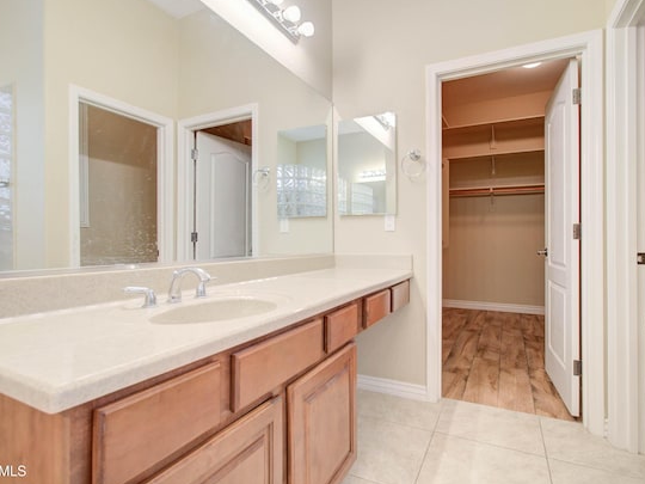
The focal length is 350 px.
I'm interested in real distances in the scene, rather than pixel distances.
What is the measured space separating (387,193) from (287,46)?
1.05 m

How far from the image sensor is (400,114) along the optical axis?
220cm

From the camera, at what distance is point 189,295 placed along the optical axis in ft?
4.13

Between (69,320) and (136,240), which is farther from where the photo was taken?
(136,240)

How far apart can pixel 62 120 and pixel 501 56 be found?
81.8 inches

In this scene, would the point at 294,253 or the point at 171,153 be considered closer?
the point at 171,153

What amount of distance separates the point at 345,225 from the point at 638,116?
1.59 m

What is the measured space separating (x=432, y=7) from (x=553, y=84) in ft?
6.69

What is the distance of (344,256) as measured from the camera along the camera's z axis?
7.83 ft

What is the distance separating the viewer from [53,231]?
1.01m

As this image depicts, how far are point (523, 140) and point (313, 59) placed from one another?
2.97m

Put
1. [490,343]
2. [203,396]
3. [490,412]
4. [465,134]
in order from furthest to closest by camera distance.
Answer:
[465,134] → [490,343] → [490,412] → [203,396]

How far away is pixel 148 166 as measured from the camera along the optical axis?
1.30 metres

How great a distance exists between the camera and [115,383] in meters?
0.54

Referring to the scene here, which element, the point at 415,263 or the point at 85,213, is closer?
the point at 85,213

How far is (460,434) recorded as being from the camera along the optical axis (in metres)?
1.77

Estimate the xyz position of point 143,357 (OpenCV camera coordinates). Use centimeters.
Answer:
(-30, 19, 59)

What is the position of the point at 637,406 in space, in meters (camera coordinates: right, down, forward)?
(1.45, 0.76, 1.60)

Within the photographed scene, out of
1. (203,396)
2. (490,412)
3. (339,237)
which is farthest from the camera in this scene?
(339,237)

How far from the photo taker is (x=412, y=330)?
7.17 ft

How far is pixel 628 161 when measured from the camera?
1.58 m

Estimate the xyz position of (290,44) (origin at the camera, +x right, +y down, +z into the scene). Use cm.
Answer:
(-19, -116, 206)

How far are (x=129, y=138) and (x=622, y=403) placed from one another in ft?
7.90
